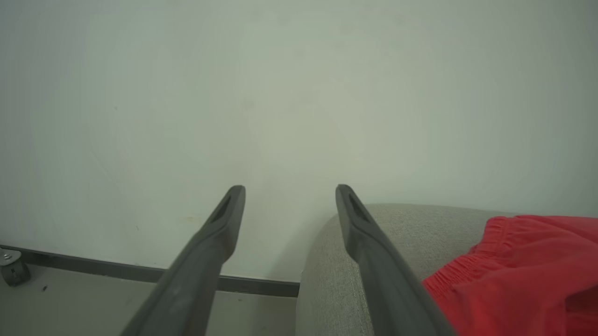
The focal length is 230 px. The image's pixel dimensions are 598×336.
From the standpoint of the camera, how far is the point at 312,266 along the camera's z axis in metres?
0.35

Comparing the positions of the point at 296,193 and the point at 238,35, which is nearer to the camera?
the point at 238,35

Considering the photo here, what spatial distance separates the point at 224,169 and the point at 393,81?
11.82 inches

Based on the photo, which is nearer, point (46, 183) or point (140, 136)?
point (140, 136)

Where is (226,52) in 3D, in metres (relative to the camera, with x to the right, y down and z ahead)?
(-0.100, -0.189, 0.315)

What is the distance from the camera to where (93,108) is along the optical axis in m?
0.36

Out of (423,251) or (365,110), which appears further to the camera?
(365,110)

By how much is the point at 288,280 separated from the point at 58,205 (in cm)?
51.5

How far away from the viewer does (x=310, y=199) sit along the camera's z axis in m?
0.42

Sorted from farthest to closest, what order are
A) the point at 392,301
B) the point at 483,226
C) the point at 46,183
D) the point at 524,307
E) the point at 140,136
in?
the point at 46,183 > the point at 140,136 > the point at 483,226 > the point at 524,307 > the point at 392,301

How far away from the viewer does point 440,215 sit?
32.7 cm

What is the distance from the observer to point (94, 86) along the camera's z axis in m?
0.34

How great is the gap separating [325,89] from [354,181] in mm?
159

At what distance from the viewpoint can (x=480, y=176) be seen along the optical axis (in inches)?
15.00

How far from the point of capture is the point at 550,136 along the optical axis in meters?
0.34

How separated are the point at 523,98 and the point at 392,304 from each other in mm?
433

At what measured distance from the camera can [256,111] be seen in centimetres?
35.1

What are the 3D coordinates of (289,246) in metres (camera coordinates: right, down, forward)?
(-0.019, 0.126, 0.481)

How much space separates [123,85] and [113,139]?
0.321ft

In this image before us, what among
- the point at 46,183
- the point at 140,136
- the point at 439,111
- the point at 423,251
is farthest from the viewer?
the point at 46,183

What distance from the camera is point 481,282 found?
0.411 ft

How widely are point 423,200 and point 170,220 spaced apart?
1.614 ft

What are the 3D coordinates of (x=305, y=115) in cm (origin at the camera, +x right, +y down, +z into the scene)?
(1.1, -11.0, 35.0)
